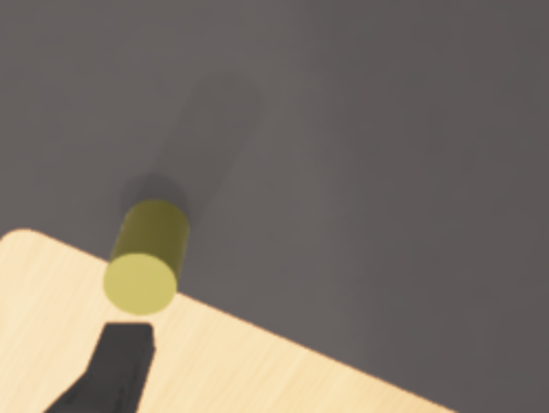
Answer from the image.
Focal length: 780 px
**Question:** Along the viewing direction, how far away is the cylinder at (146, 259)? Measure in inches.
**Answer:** 11.1 inches

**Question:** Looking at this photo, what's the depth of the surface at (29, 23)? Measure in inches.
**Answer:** 11.2 inches

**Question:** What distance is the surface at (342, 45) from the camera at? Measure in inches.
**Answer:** 11.3 inches

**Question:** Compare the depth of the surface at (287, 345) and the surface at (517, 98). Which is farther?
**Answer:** The surface at (287, 345)

